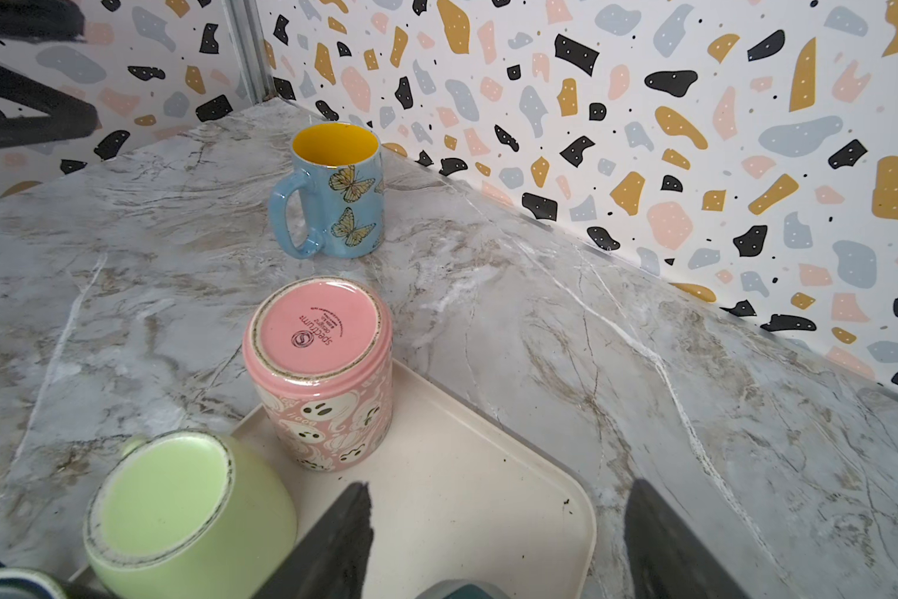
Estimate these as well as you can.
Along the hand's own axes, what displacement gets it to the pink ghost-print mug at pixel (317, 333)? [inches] Left by 4.4 in, down by 2.2 in and forward by 5.7 in
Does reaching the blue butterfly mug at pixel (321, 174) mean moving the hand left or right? Left
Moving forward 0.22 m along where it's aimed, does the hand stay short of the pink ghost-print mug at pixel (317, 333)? Nope
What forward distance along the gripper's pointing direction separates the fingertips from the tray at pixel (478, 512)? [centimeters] 13.0 cm
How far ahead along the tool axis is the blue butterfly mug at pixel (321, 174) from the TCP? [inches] 12.3 in
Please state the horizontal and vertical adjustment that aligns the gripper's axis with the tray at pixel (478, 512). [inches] Left by 0.5 in and down by 7.7 in
